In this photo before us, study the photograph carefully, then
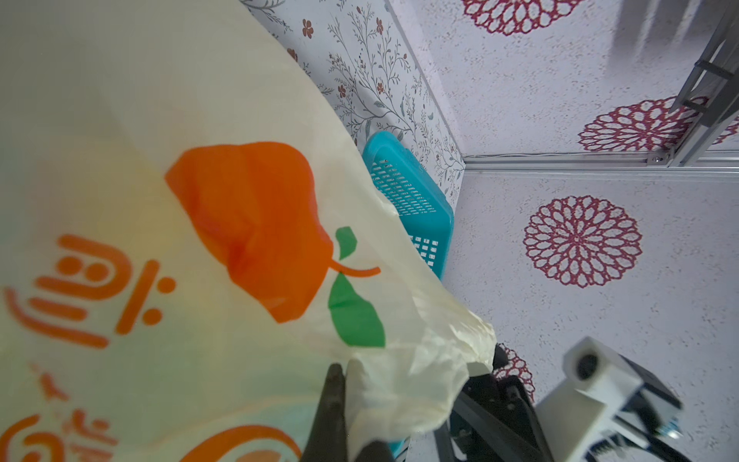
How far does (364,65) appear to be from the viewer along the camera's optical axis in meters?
0.341

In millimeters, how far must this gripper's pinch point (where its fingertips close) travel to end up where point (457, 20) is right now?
521

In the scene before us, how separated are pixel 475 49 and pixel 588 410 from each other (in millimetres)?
505

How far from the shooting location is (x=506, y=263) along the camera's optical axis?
27.40 inches

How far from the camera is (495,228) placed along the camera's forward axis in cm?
73.2

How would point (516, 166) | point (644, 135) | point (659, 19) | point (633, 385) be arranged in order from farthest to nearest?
1. point (516, 166)
2. point (644, 135)
3. point (659, 19)
4. point (633, 385)

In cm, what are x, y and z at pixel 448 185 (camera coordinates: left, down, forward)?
(-22.6, -10.0, 62.3)

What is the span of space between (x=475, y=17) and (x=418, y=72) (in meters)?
0.109

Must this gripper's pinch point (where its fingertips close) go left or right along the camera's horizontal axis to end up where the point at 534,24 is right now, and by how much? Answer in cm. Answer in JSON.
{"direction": "right", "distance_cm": 27.3}

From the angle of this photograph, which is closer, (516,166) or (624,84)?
(624,84)

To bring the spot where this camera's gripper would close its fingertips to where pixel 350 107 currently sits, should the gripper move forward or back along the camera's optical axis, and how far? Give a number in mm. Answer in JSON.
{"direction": "forward", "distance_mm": 239}

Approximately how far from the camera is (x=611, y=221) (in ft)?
1.942

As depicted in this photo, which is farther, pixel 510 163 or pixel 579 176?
pixel 510 163

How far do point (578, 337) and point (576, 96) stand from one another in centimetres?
47.4

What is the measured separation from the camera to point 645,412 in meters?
0.150

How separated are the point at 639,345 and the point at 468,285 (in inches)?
13.28

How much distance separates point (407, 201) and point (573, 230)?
53.2cm

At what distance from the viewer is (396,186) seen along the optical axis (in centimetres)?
31.3

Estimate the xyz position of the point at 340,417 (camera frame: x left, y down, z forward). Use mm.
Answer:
(4, 46, 69)

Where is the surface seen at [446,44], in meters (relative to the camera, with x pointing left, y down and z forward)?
(-0.164, -0.311, 0.462)

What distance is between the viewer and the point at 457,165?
64.3cm

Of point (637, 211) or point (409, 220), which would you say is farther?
point (637, 211)

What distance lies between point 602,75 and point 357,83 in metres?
0.430

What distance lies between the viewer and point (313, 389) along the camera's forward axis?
0.351ft

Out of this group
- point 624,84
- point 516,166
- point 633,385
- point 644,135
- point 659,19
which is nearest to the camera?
point 633,385

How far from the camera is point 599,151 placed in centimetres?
59.8

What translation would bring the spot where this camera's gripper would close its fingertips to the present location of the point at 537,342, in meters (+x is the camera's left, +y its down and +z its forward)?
(-0.436, 0.200, 0.521)
